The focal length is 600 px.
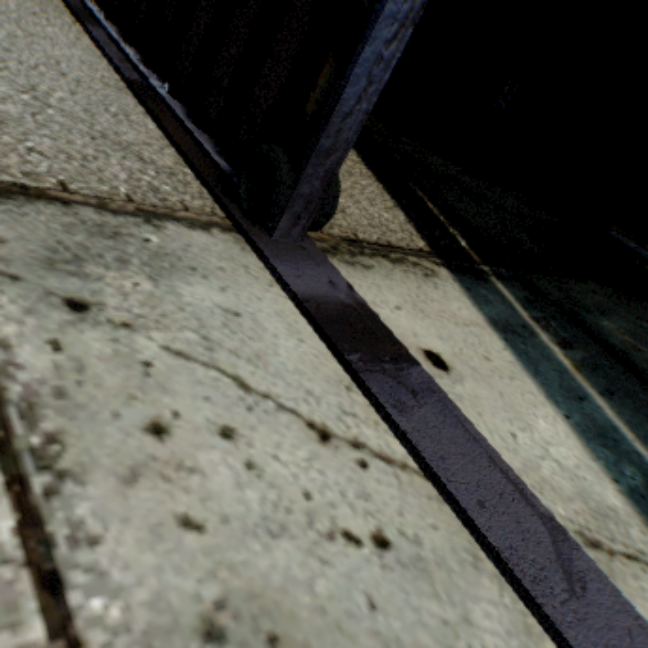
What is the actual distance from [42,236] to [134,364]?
0.77 meters

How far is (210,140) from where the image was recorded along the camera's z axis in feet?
13.0

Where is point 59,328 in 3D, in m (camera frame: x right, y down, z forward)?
(-0.91, 0.02, 2.00)

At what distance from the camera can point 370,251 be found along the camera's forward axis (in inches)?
159

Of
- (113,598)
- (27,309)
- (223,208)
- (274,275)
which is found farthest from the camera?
(223,208)

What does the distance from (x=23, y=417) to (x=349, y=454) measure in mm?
1140

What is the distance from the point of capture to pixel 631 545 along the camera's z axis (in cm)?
269

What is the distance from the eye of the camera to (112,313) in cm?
221

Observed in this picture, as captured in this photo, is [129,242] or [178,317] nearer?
[178,317]

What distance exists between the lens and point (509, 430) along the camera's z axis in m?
2.99

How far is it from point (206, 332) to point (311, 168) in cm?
116

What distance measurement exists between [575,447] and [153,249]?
234cm

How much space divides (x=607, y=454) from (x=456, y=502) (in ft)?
4.79

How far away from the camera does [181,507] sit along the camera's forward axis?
166 centimetres

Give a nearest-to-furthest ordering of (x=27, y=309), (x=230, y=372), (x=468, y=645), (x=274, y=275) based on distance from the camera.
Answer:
(x=468, y=645), (x=27, y=309), (x=230, y=372), (x=274, y=275)

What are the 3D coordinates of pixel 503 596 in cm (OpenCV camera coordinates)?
(60, 93, 202)

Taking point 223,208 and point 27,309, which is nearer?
point 27,309

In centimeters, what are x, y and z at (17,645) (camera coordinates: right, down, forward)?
(-65, 68, 116)

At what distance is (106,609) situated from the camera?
132 cm

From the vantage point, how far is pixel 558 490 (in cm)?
276

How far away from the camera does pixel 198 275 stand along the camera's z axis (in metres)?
2.74

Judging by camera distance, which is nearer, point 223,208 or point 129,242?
point 129,242

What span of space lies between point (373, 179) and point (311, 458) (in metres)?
3.85
